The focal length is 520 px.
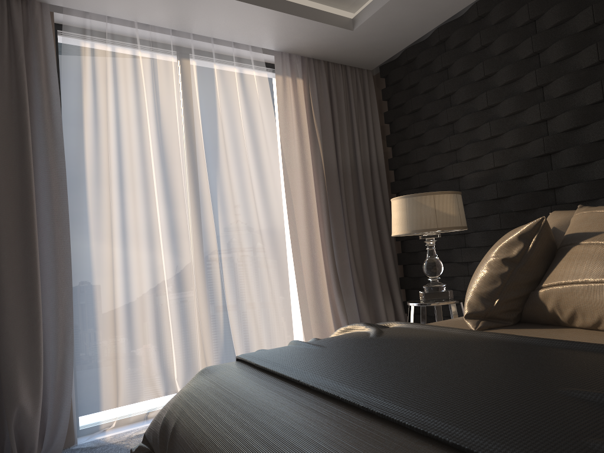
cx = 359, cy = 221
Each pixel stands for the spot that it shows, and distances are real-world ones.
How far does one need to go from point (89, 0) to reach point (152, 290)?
172 cm

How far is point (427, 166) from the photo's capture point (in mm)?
3940

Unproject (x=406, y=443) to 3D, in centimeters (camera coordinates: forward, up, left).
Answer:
(89, -38, -8)

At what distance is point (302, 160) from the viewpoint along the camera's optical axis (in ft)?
13.0

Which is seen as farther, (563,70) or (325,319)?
(325,319)

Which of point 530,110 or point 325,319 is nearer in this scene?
point 530,110

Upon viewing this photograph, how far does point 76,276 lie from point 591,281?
2.68m

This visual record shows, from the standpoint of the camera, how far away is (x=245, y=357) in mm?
1829

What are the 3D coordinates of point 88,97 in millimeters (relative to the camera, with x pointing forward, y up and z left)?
(3101, 740, 1615)

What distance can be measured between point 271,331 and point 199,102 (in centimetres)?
167

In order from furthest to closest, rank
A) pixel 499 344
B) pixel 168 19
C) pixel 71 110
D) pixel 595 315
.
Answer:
pixel 168 19
pixel 71 110
pixel 595 315
pixel 499 344

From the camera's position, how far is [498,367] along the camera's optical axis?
1.19 meters

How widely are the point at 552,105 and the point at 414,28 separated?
51.0 inches

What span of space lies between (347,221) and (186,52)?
1.67 m

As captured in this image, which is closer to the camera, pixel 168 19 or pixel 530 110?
pixel 530 110

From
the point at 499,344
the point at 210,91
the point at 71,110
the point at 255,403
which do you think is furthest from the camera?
the point at 210,91

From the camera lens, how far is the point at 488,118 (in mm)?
3402

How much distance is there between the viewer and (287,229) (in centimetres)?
386

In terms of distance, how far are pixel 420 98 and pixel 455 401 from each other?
3.27 m

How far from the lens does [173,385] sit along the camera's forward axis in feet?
10.4

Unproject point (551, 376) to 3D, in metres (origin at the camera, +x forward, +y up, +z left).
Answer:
(1.07, -0.32, -0.40)

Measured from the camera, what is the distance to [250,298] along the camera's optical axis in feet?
11.8

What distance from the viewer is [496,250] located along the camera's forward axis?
1.90m
